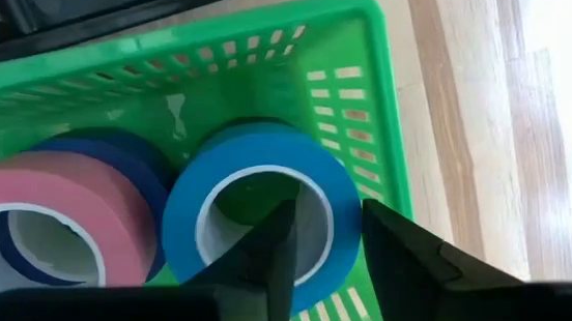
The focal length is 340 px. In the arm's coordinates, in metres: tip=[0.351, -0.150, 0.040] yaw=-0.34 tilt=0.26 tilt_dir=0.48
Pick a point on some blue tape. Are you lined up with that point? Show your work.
Blue tape: pixel (259, 201)
Going straight down, the gripper lands at: (333, 212)
Gap right in the image ~ -0.022 m
Gap up in the image ~ -0.009 m, ignoring height (the point only appears above the landing spot because of the viewpoint)
Image right, in the arm's axes = (cos(yaw), sin(yaw)) = (cos(-0.34), sin(-0.34)) = (0.943, -0.333)
Image up, in the arm's axes = (-sin(yaw), cos(yaw)) = (0.333, 0.943)
Move = gap right * image right + gap up * image up = -0.022 * (0.943, -0.333) + (-0.009) * (0.333, 0.943) = (-0.024, -0.001) m
New position = tip + move = (0.351, -0.150) + (-0.024, -0.001) = (0.327, -0.151) m
Length of the move = sqrt((-0.024)**2 + (-0.001)**2) = 0.024 m
Lined up (within 0.02 m)? 0.024 >= 0.02, so no
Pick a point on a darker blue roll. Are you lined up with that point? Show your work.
Darker blue roll: pixel (134, 165)
Going straight down, the gripper lands at: (333, 212)
Gap right in the image ~ -0.064 m
Gap up in the image ~ 0.016 m
Image right, in the arm's axes = (cos(yaw), sin(yaw)) = (cos(-0.34), sin(-0.34)) = (0.943, -0.333)
Image up, in the arm's axes = (-sin(yaw), cos(yaw)) = (0.333, 0.943)
Move = gap right * image right + gap up * image up = -0.064 * (0.943, -0.333) + 0.016 * (0.333, 0.943) = (-0.055, 0.036) m
New position = tip + move = (0.351, -0.150) + (-0.055, 0.036) = (0.296, -0.114) m
Length of the move = sqrt((-0.055)**2 + 0.036**2) = 0.066 m
Lined up (within 0.02 m)? 0.066 >= 0.02, so no
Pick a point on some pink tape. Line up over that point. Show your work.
Pink tape: pixel (40, 201)
Going straight down, the gripper lands at: (333, 212)
Gap right in the image ~ -0.081 m
Gap up in the image ~ 0.011 m
Image right, in the arm's axes = (cos(yaw), sin(yaw)) = (cos(-0.34), sin(-0.34)) = (0.943, -0.333)
Image up, in the arm's axes = (-sin(yaw), cos(yaw)) = (0.333, 0.943)
Move = gap right * image right + gap up * image up = -0.081 * (0.943, -0.333) + 0.011 * (0.333, 0.943) = (-0.073, 0.037) m
New position = tip + move = (0.351, -0.150) + (-0.073, 0.037) = (0.278, -0.113) m
Length of the move = sqrt((-0.073)**2 + 0.037**2) = 0.082 m
Lined up to begin with (within 0.02 m)? 0.082 >= 0.02, so no
